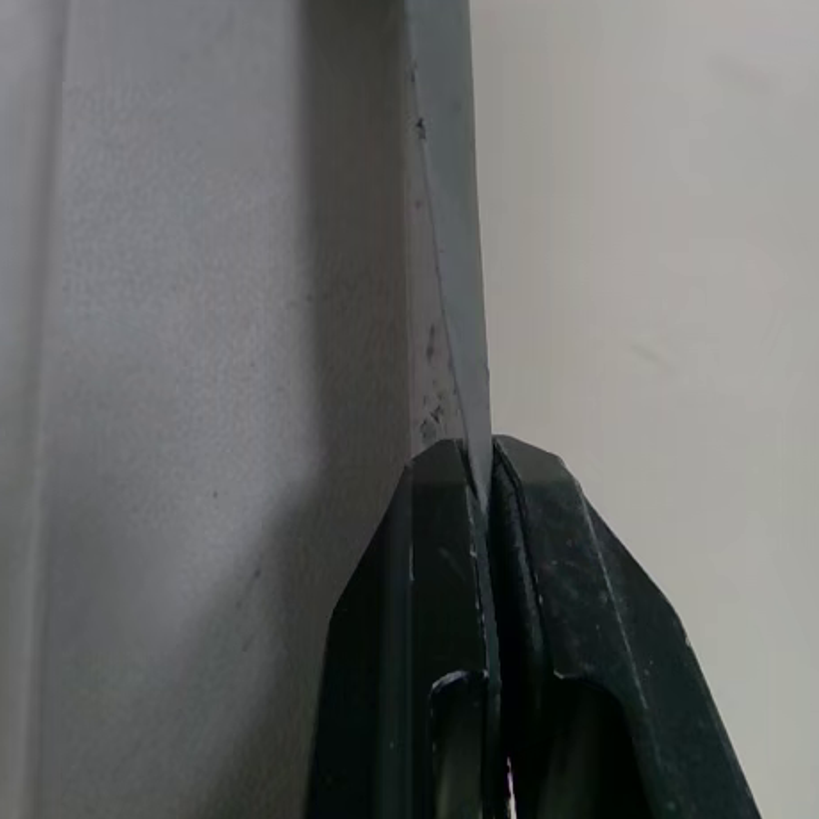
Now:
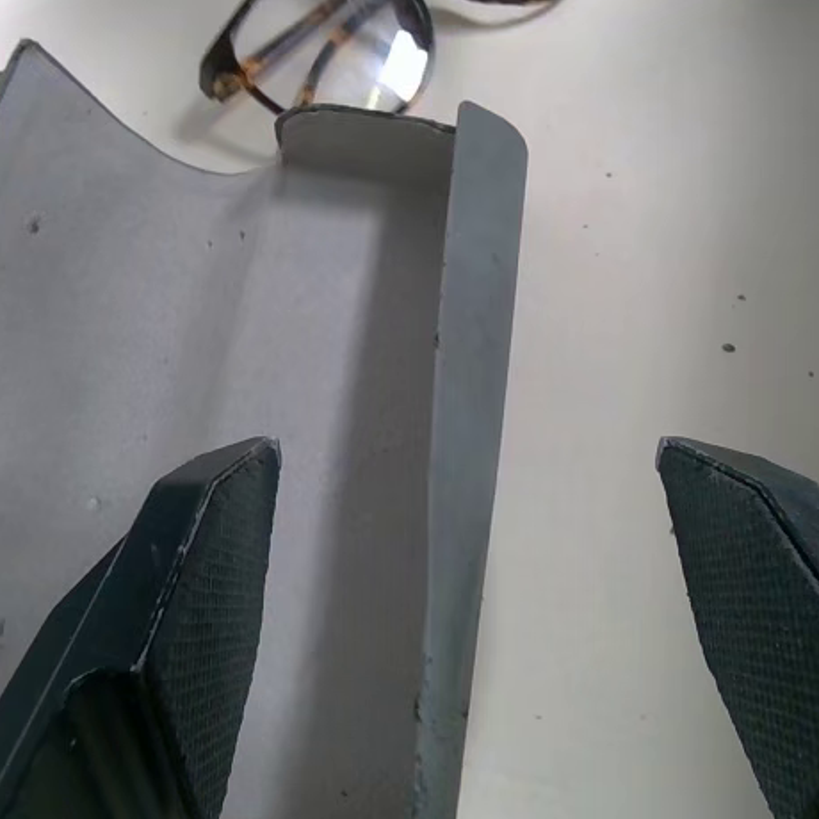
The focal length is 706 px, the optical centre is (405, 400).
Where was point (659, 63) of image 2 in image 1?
out of view
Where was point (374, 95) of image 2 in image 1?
out of view
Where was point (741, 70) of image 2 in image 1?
out of view
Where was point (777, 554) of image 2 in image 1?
on the gripper
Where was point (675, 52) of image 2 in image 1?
out of view
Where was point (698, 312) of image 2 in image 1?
out of view
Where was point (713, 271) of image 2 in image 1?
out of view
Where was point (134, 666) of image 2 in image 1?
on the gripper
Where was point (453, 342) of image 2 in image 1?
moved
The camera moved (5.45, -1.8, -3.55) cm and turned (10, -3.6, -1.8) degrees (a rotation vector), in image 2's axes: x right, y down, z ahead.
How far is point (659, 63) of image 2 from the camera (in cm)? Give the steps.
Same point in image 1: out of view, so can't triangulate
Estimated depth ≈ 18.7 cm
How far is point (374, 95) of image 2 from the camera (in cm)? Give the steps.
Same point in image 1: out of view, so can't triangulate
Estimated depth ≈ 18.8 cm
